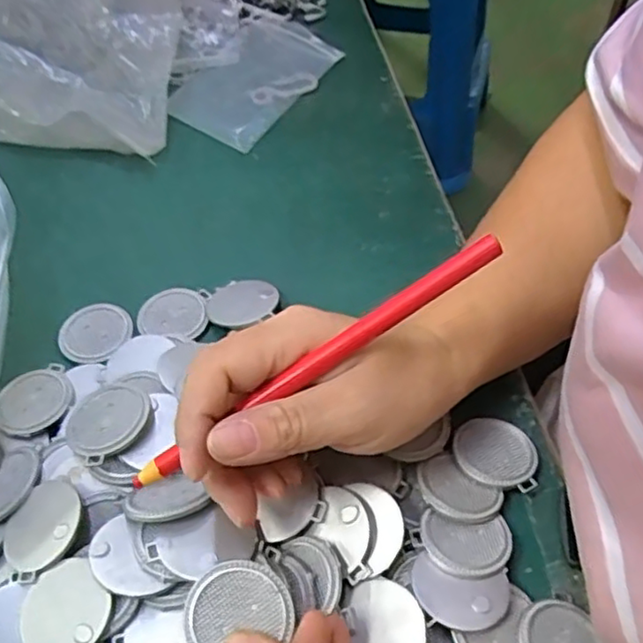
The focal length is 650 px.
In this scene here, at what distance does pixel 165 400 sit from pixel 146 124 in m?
0.232

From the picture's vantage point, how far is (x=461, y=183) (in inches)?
56.77

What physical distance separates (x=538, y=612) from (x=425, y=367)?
0.116 metres

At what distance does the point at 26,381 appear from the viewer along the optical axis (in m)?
0.352

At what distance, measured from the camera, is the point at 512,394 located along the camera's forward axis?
1.108 ft

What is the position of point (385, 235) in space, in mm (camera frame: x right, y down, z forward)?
(39, -51, 412)

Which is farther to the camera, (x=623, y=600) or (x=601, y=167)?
(x=601, y=167)

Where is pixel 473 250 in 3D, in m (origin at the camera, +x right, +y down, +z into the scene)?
(0.054, -0.024, 0.237)

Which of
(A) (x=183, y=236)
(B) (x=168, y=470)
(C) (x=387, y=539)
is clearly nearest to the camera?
(B) (x=168, y=470)

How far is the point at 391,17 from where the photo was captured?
1538mm

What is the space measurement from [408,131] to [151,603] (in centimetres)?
34.7

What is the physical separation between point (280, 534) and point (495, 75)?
148.2 centimetres

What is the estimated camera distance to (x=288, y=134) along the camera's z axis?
0.468 metres

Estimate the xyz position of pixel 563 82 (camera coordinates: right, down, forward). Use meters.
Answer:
(0.579, -0.564, 1.623)

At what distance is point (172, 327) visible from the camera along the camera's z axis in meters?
0.370

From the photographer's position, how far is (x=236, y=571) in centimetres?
23.9

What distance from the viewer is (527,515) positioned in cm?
29.9

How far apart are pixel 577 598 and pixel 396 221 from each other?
240mm

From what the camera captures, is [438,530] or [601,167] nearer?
[438,530]

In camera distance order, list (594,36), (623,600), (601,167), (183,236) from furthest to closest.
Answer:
(594,36) → (183,236) → (601,167) → (623,600)

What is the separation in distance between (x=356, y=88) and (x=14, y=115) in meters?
0.239

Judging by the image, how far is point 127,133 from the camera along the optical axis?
1.480ft
